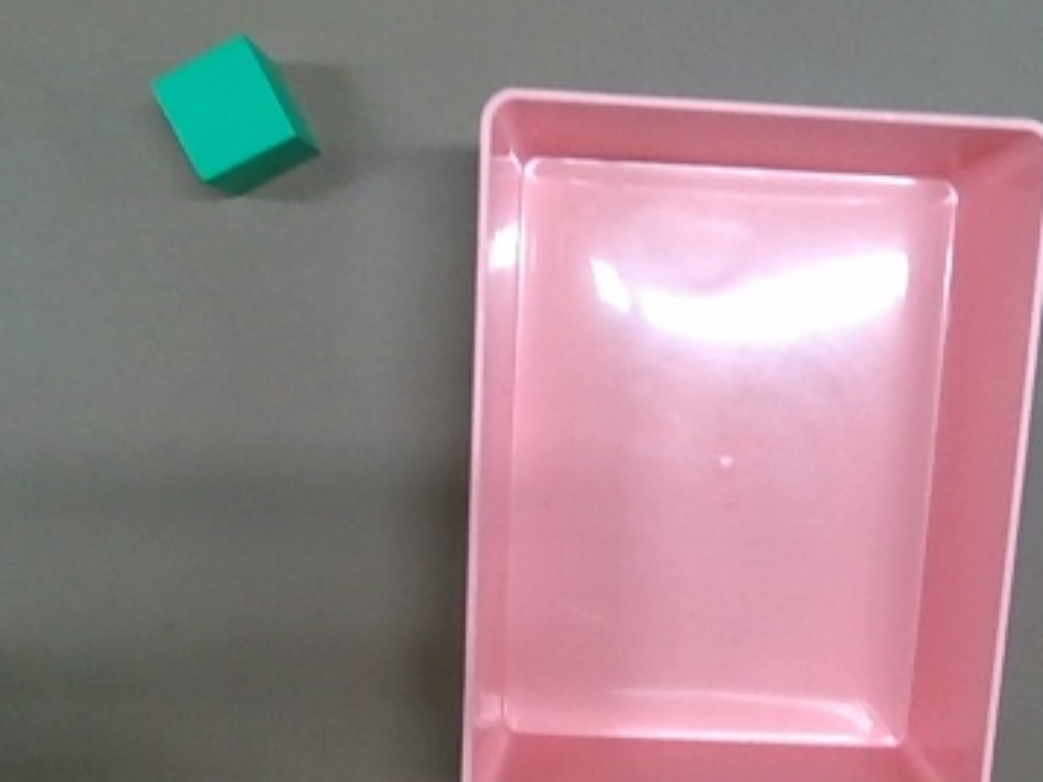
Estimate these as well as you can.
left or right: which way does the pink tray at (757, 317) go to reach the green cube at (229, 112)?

Left.

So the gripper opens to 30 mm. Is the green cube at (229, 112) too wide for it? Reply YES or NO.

YES.

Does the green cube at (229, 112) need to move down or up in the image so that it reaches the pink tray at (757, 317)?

Down.

